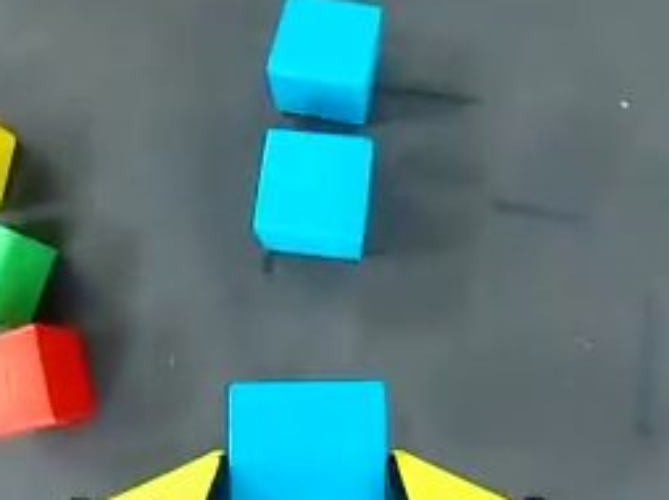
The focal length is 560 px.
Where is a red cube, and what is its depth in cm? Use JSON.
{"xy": [27, 375], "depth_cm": 14.4}
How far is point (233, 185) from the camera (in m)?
0.18
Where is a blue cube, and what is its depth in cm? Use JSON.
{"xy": [306, 440], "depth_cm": 10.4}
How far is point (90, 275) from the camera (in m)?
0.18
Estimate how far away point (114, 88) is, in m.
0.19
